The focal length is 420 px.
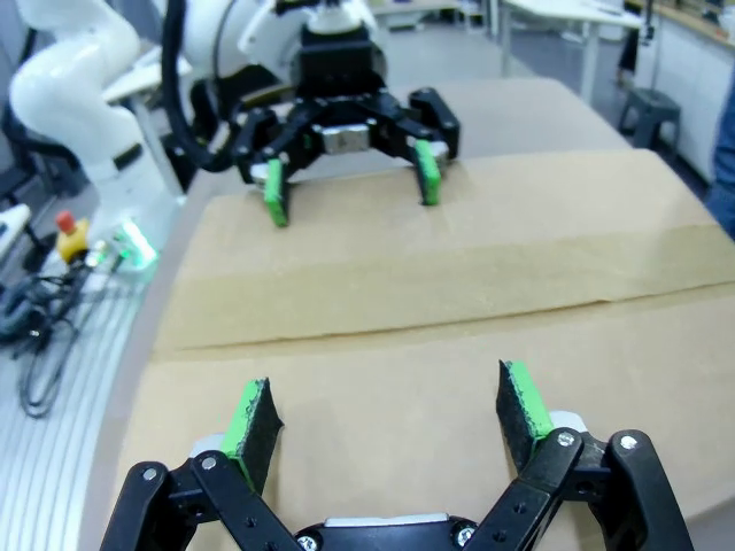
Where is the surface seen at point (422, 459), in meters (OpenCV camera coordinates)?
(0.019, 0.061, 0.136)

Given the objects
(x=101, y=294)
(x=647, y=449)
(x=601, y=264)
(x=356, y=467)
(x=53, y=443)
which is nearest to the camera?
(x=647, y=449)

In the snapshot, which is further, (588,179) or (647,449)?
(588,179)

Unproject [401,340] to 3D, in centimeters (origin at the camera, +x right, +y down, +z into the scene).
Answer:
(1.4, 2.4, 17.7)

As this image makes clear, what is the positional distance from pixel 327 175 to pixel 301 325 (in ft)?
1.092

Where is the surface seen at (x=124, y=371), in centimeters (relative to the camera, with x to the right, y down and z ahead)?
(-21.6, 7.8, 32.3)

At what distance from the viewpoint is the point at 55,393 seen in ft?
1.581

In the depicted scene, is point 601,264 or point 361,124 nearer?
point 601,264

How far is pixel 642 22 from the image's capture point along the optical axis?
1179mm

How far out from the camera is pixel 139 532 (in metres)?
0.074

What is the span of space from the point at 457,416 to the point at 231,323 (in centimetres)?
11.4

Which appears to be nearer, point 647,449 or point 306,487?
point 647,449

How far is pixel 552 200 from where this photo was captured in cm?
23.3

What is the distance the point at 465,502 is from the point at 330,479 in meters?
0.047

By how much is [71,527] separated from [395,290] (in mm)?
483

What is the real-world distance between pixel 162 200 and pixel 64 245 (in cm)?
26.8

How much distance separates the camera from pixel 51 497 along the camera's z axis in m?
0.368

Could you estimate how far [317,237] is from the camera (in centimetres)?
23.5

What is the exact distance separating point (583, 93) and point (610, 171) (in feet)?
5.319

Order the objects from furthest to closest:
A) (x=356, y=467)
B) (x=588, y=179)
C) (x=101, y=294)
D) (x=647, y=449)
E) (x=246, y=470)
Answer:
1. (x=101, y=294)
2. (x=588, y=179)
3. (x=356, y=467)
4. (x=246, y=470)
5. (x=647, y=449)

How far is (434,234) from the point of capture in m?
0.223

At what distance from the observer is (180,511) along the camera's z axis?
96mm

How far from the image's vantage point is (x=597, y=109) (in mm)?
2313
